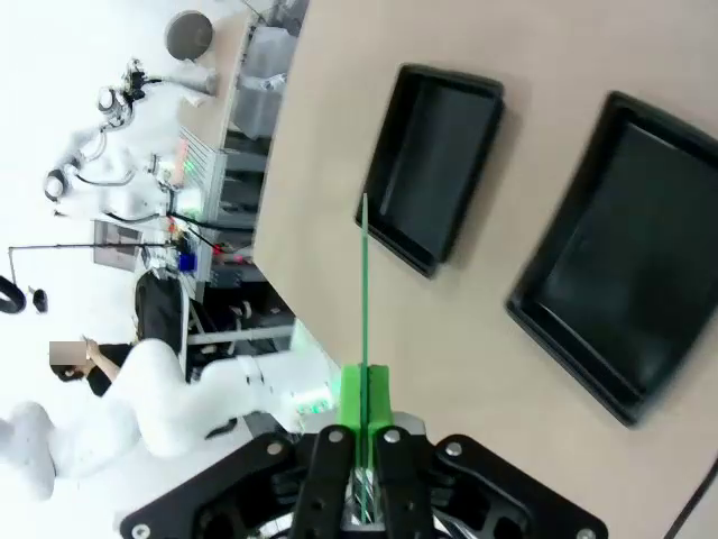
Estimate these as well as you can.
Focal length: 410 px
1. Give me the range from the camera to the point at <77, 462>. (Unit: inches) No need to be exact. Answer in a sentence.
The camera sees the point at <77, 462> at a depth of 23 in.
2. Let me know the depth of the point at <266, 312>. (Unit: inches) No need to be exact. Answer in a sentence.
The camera is separated from the point at <266, 312> by 101 in.
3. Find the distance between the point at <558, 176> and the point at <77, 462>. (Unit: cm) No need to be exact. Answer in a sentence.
The distance from the point at <558, 176> to the point at <77, 462> is 87 cm.
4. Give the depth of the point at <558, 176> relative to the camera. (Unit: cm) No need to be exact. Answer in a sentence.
The camera sees the point at <558, 176> at a depth of 29 cm.
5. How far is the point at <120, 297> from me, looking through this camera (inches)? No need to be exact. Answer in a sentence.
Relative to the camera, the point at <120, 297> sits at a depth of 106 in.
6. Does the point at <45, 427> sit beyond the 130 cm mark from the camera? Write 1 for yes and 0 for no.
0
